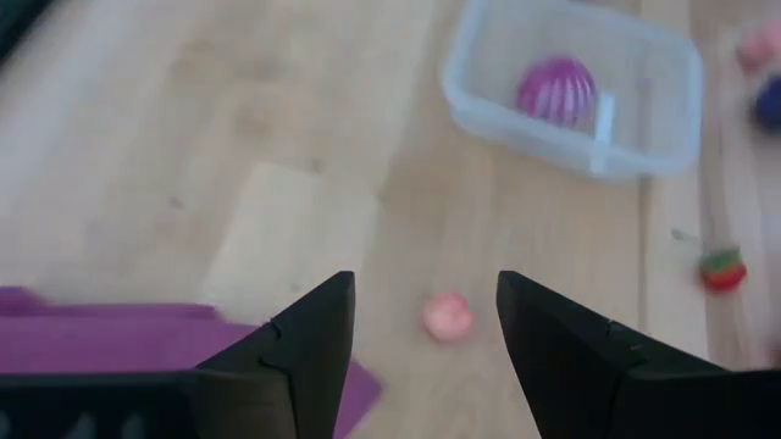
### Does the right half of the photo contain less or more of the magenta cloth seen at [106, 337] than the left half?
Less.

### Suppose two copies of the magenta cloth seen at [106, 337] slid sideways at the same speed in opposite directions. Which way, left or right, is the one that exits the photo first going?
Left.

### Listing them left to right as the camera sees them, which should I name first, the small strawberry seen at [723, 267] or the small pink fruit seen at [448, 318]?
The small pink fruit.

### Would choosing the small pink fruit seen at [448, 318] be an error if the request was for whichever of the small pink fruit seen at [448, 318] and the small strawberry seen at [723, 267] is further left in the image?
No.

